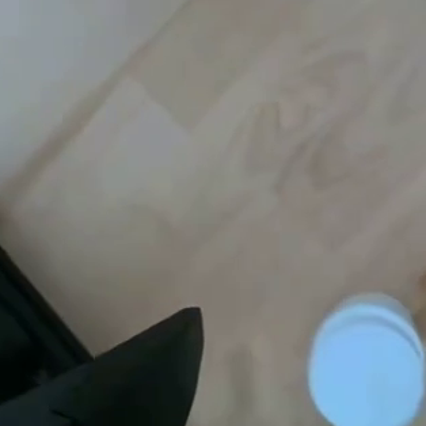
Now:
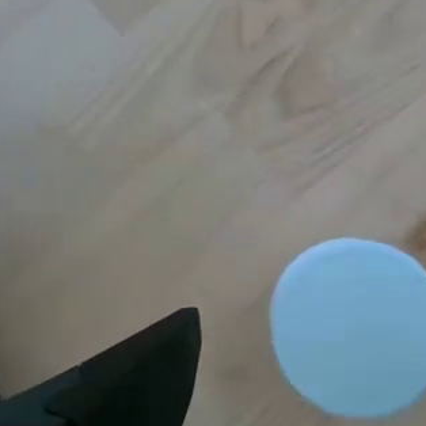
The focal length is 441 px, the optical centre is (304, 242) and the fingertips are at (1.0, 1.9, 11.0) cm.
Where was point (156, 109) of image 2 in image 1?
[221, 189]
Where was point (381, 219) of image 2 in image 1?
[400, 266]
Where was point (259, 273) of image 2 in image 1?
[303, 318]
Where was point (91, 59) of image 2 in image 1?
[171, 154]
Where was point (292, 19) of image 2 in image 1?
[318, 107]
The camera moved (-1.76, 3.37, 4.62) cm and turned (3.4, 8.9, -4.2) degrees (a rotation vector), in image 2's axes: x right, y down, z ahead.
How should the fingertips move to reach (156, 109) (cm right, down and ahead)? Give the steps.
Same point in image 1: (221, 189)
Lens distortion: small
Corrected for the turn = (221, 189) rotated by (-3.4, -8.9, 4.2) degrees = (151, 205)
Shift in y = 205 − 109 = 96 px
Pixels from centre = 205 − 242 = -37 px
Depth = (focal length × move down − pixels from centre × move ahead) ÷ shift = (441 × 3.37 − (-37) × 4.62) ÷ 96 = (1486.17 − (-170.94)) ÷ 96 = 1657.11 ÷ 96 = 17.3 cm
Right of the camera = (x − centre x) × depth ÷ focal length = (156 − 304) × 17.3 ÷ 441 = -5.8 cm
Down from the camera = (y − centre y) × depth ÷ focal length = (109 − 242) × 17.3 ÷ 441 = -5.2 cm
Offset = (right, down, depth) − fingertips = (-5.8, -5.2, 17.3) − (1.0, 1.9, 11.0) = (-6.8, -7.1, 6.3) cm
If I closed now, would that point be between the fingertips? no
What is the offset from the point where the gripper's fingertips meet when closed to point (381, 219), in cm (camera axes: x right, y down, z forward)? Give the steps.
Same point in image 1: (400, 266)
Lens distortion: small
Corrected for the turn = (400, 266) rotated by (-3.4, -8.9, 4.2) degrees = (327, 296)
Shift in y = 296 − 219 = 77 px
Pixels from centre = 296 − 242 = 54 px
Depth = (focal length × move down − pixels from centre × move ahead) ÷ shift = (441 × 3.37 − 54 × 4.62) ÷ 77 = (1486.17 − 249.48) ÷ 77 = 1236.69 ÷ 77 = 16.1 cm
Right of the camera = (x − centre x) × depth ÷ focal length = (381 − 304) × 16.1 ÷ 441 = 2.8 cm
Down from the camera = (y − centre y) × depth ÷ focal length = (219 − 242) × 16.1 ÷ 441 = -0.8 cm
Offset = (right, down, depth) − fingertips = (2.8, -0.8, 16.1) − (1.0, 1.9, 11.0) = (1.8, -2.7, 5.1) cm
If I closed now, would that point be between the fingertips? no
